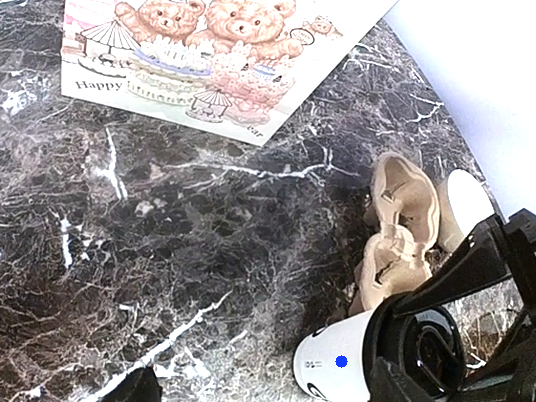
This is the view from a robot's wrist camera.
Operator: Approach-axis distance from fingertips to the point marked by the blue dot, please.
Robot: The point marked by the blue dot is 94 mm ahead.
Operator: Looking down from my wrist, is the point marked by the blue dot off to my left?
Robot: no
